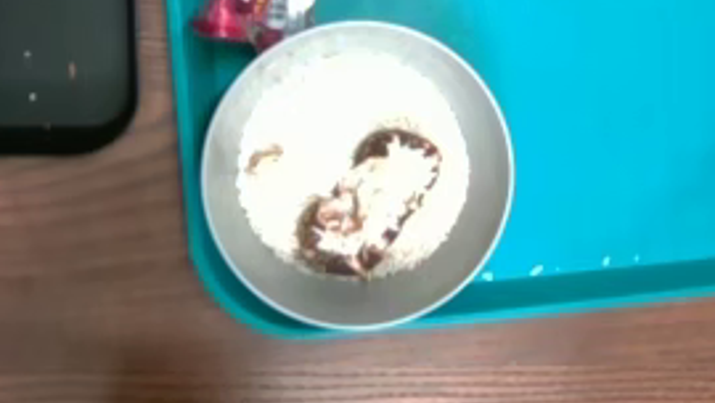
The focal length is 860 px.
800mm: is pixel 607,102 farther than that from the camera? Answer: No
Find the distance between pixel 652,171 and pixel 705,192. Answer: 30mm
Length of the straight line joining pixel 223,399 and pixel 353,62? Answer: 157mm
Estimate the distance that separates pixel 628,186 and pixel 59,338. Answer: 258mm
Checking: how far is pixel 353,62 from my camera right now? Answer: 353mm
Would you say pixel 705,192 sits under 700mm away from the camera? Answer: Yes
